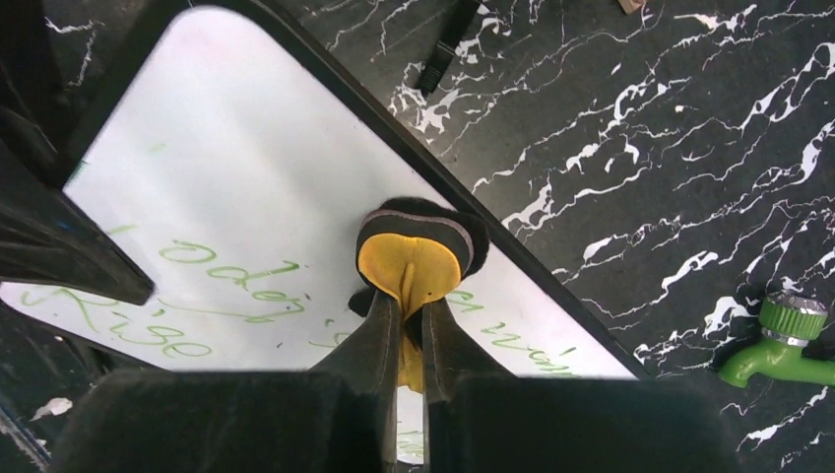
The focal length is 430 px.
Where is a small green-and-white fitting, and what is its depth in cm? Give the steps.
Pixel: (779, 354)
Edge pixels: (775, 292), (776, 378)
Size in pixels = sqrt((776 - 775)^2 + (378 - 292)^2) = 86 px
Real size ≈ 7.1 cm
Distance from the camera = focal length * real size / size in pixels = 430 * 7.1 / 86 = 35.5 cm
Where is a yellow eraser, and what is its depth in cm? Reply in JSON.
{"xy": [412, 259], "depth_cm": 12.2}
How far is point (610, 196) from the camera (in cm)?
32.6
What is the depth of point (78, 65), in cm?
27.2
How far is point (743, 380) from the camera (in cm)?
34.4
